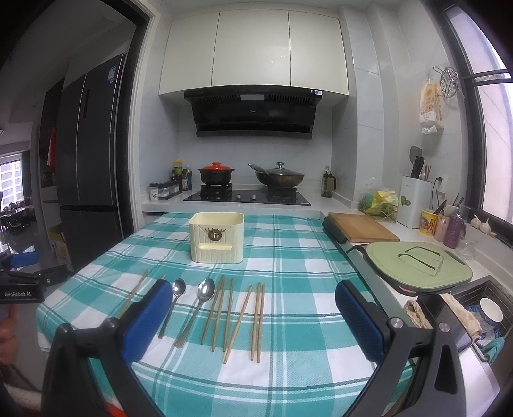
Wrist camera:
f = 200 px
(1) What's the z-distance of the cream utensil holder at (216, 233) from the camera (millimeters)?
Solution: 539 millimeters
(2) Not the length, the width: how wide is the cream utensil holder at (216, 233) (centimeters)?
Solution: 15.2 centimeters
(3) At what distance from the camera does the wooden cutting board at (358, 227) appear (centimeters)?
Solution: 66.6 centimeters
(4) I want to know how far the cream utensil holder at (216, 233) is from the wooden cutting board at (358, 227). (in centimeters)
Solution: 51.5 centimeters
